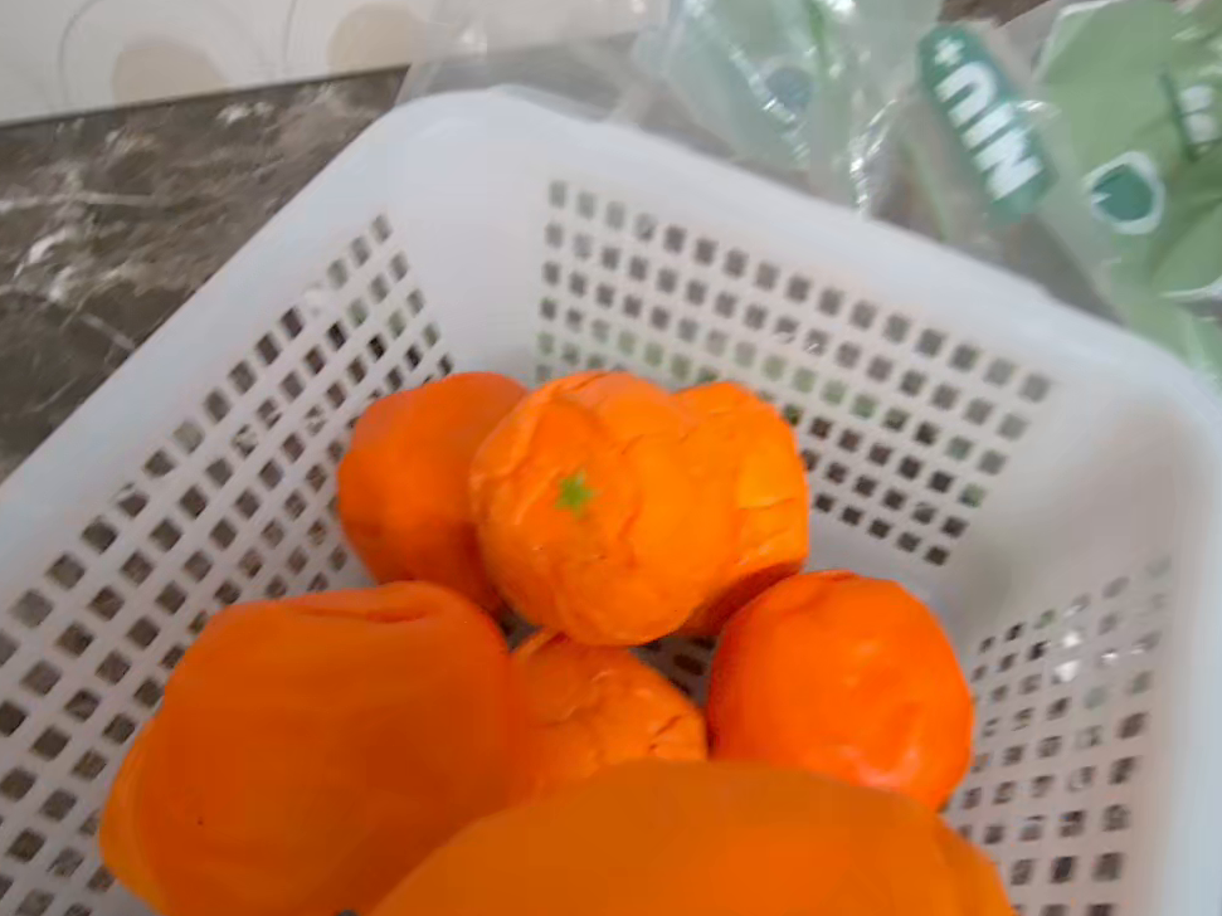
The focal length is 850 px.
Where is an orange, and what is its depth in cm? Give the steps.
Pixel: (837, 686)
Edge pixels: (716, 650), (972, 709)
Size in the image = √((972 - 716)² + (709 - 650)²) = 263 px
Physical size ≈ 6.7 cm
Distance from the camera = focal length · physical size / size in the image = 850 · 6.7 / 263 = 21.7 cm
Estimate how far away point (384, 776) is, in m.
0.15
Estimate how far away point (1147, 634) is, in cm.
20.5
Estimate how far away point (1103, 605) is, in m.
0.23
